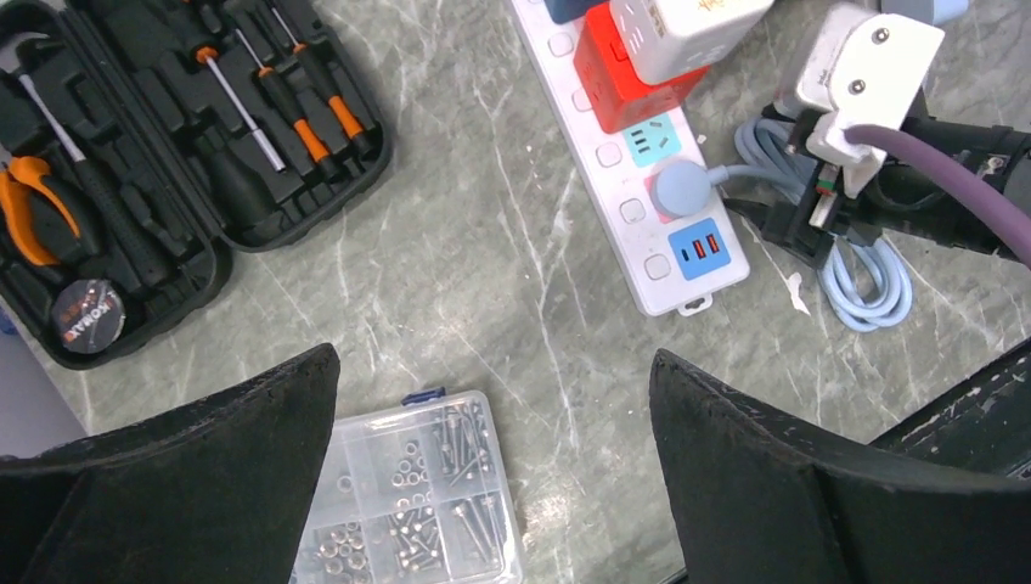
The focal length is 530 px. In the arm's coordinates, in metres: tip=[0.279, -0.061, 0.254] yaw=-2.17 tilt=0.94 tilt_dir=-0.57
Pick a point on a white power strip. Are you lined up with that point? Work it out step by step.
White power strip: pixel (681, 256)
Where the gripper would land if it went straight down: (519, 335)
Error right in the picture ≈ 0.111 m
Error up in the picture ≈ 0.057 m
Picture right, in the arm's axes = (cos(yaw), sin(yaw)) = (cos(-2.17), sin(-2.17)) = (-0.564, -0.826)
Picture up, in the arm's axes = (-sin(yaw), cos(yaw)) = (0.826, -0.564)
Move = error right × picture right + error up × picture up = 0.111 × (-0.564, -0.826) + 0.057 × (0.826, -0.564) = (-0.016, -0.124) m
Target = tip + move = (0.279, -0.061) + (-0.016, -0.124) = (0.263, -0.185) m
Length of the move = √((-0.016)² + (-0.124)²) = 0.125 m
Lined up (within 0.02 m)? 0.125 ≥ 0.02, so no
